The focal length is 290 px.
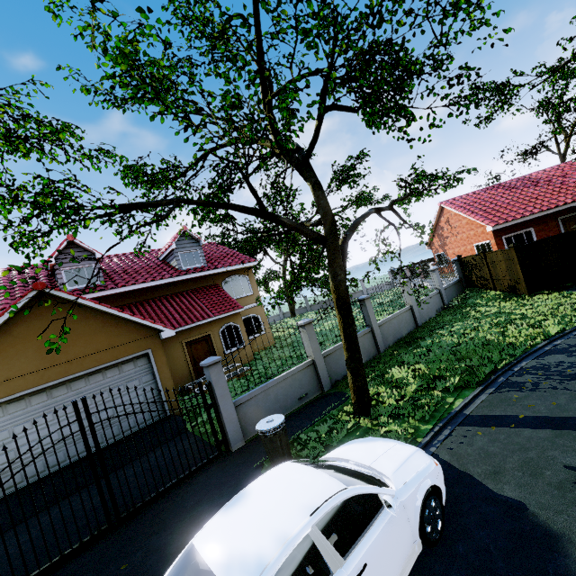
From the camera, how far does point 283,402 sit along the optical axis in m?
9.02

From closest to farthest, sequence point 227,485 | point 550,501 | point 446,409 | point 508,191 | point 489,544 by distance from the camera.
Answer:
point 489,544 < point 550,501 < point 227,485 < point 446,409 < point 508,191

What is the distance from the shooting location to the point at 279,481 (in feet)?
12.2

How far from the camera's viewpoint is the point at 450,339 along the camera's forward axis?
11148 millimetres

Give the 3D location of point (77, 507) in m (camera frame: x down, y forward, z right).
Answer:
(5.34, 7.01, -5.12)

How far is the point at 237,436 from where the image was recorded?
25.5ft

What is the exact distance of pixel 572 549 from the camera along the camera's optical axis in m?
3.27

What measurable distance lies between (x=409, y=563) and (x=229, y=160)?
24.2ft

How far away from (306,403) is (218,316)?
880cm

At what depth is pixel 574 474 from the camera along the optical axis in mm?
4172

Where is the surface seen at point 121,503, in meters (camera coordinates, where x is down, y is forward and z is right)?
(5.01, 6.69, -3.88)

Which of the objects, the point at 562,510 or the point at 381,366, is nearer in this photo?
the point at 562,510

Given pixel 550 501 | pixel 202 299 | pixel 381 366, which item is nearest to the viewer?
pixel 550 501

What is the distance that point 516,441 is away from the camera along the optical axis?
5.15 meters

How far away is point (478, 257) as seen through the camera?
1722 cm

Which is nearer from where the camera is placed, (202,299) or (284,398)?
(284,398)

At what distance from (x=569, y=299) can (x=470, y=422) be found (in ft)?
32.6

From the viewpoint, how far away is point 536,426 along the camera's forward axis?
537cm

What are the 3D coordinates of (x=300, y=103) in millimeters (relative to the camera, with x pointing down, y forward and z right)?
(-2945, 4586, 193)

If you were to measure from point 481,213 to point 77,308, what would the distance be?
24202 millimetres

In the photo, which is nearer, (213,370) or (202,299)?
(213,370)

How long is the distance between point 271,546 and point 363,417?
16.0 feet

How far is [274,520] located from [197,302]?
15.2m
